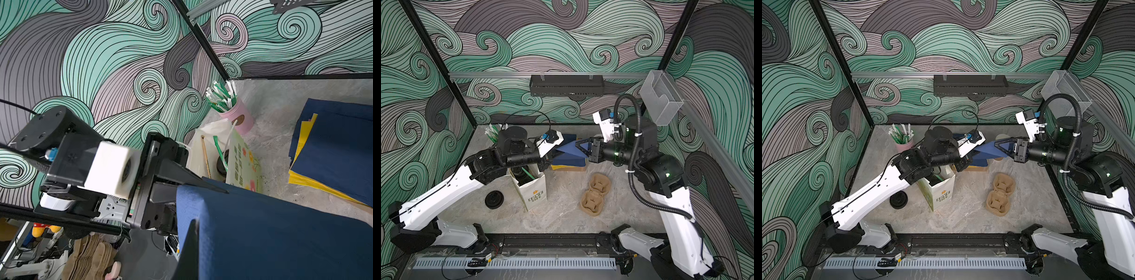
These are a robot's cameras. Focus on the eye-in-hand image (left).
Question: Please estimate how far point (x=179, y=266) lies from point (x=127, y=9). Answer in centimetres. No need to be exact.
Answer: Roughly 83 centimetres.

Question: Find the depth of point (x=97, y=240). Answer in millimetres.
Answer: Roughly 869 millimetres.

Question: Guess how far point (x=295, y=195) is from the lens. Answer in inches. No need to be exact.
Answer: Roughly 18 inches.

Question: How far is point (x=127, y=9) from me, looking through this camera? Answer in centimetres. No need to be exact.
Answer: Roughly 65 centimetres.

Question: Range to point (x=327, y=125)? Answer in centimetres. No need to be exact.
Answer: Roughly 41 centimetres.

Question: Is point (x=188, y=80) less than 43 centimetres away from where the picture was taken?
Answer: No.

